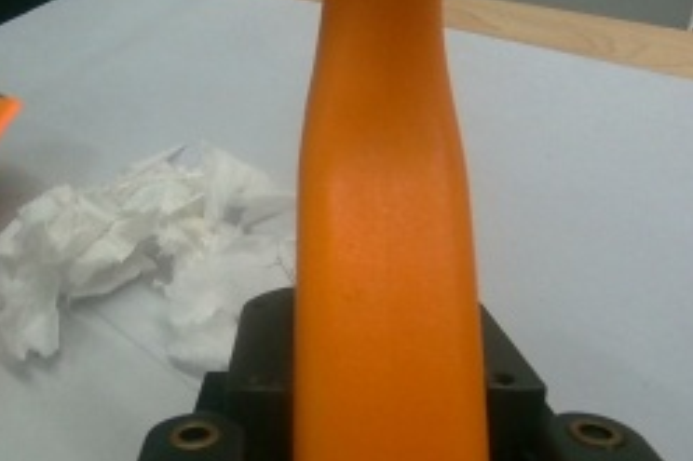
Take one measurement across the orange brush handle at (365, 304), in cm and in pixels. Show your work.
Physical size: about 2.2 cm
Endpoints: (297, 304), (476, 304)
Size in the image = 476 - 297 = 179 px
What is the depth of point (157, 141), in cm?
35.7
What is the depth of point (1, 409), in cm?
23.8
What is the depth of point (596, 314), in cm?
22.9
